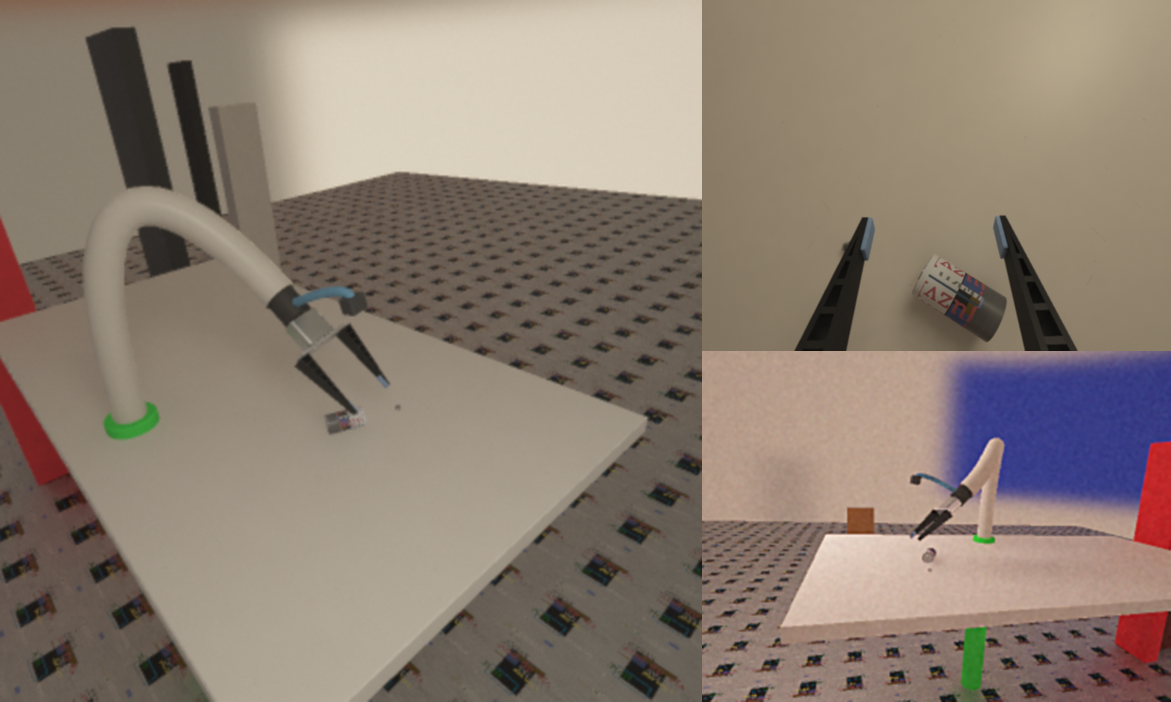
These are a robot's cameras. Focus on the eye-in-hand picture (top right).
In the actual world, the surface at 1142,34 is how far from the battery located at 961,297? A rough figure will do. Around 27 centimetres.
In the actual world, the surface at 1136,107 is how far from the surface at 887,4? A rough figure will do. Around 25 centimetres.
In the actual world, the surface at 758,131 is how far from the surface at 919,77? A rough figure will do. Around 17 centimetres.
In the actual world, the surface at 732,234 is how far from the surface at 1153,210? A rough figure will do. Around 36 centimetres.
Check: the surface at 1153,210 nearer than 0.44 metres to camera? Yep.
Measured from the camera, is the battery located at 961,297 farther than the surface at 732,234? Nope.
